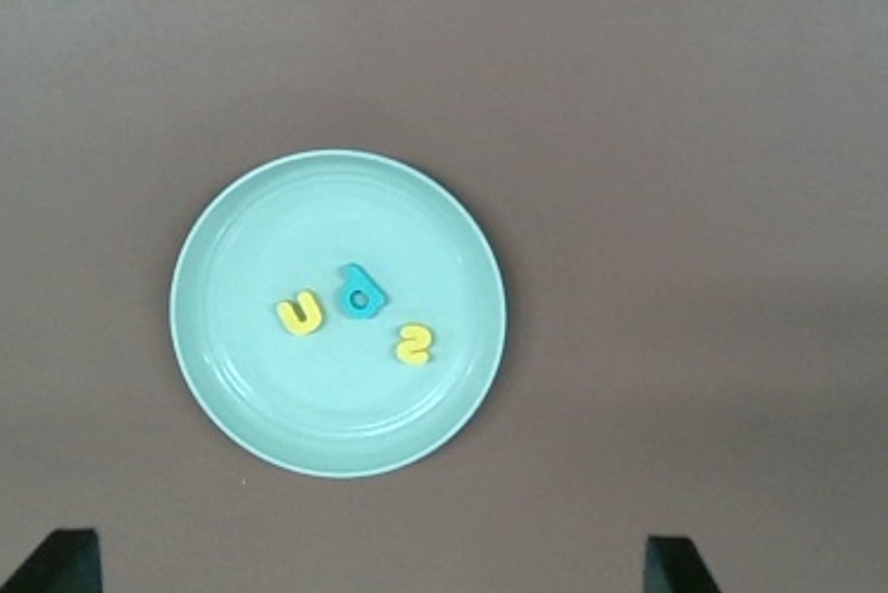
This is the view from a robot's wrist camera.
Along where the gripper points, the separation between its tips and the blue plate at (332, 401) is forty centimetres.
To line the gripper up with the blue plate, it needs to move five centimetres left.
